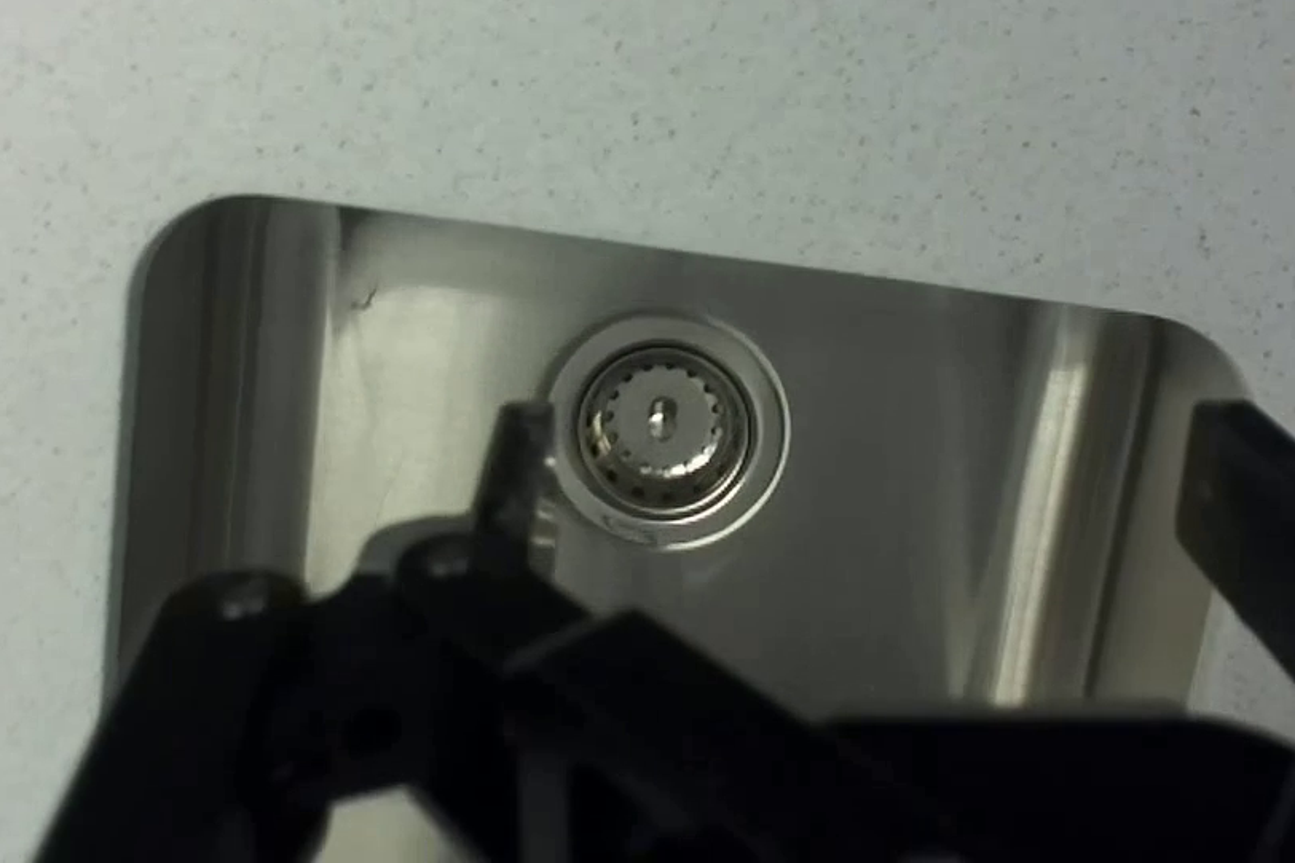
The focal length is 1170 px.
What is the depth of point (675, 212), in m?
0.384
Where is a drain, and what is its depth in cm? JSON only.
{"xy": [664, 394], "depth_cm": 56.7}
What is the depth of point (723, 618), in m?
0.568
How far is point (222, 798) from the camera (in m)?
0.085
